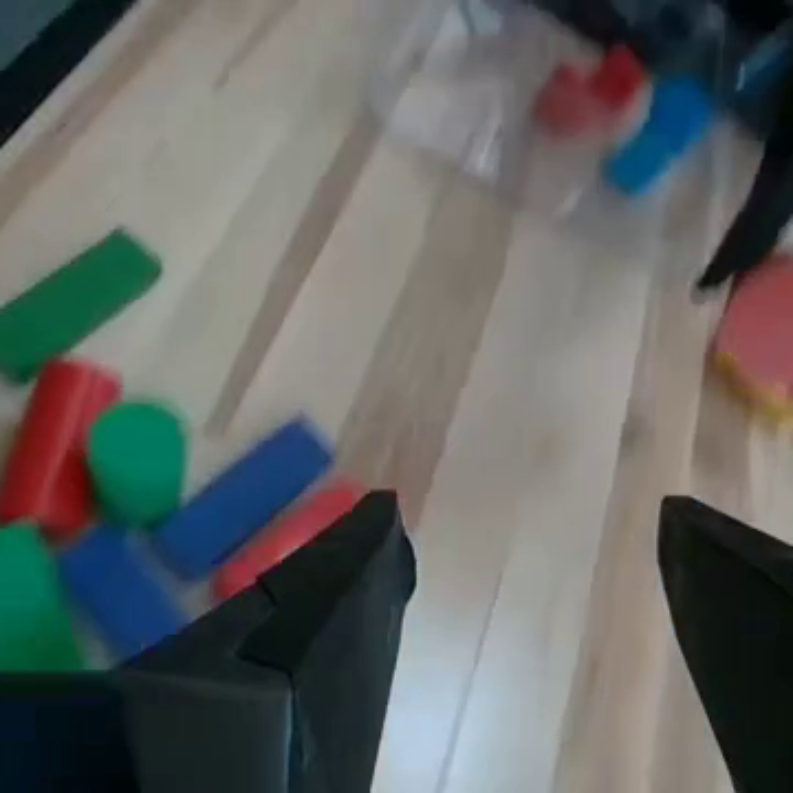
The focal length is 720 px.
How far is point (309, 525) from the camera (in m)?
0.27
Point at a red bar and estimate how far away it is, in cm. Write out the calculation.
Pixel: (45, 492)
Endpoints: (39, 527), (90, 365)
Size in pixels = sqrt((90 - 39)**2 + (527 - 365)**2) = 170 px
Real size ~ 6.0 cm
Depth = focal length * real size / size in pixels = 720 * 6.0 / 170 = 25.4 cm
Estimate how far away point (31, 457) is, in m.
0.24
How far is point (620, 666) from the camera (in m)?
0.32
